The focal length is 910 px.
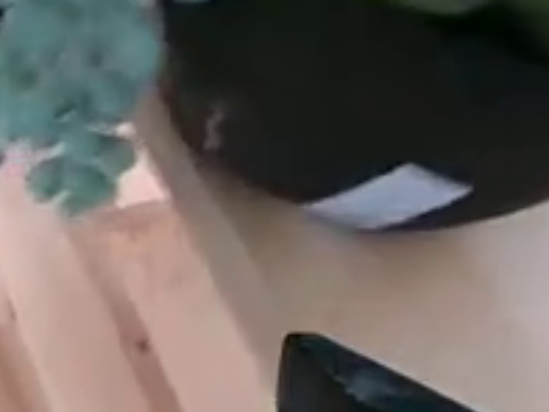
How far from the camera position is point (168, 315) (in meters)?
0.33

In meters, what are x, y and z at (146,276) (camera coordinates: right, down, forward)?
(-0.048, 0.026, 0.336)

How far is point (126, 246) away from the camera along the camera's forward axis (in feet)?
1.12

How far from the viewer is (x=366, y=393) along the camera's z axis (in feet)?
0.31

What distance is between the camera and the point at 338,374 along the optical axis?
0.10 meters

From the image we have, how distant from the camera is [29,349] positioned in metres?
0.30

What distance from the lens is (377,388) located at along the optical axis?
96 mm

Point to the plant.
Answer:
[402, 93]

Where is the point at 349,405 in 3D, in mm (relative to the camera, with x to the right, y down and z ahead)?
(7, 19, 92)

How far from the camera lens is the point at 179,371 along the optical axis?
315mm

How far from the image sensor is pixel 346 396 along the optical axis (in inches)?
3.67
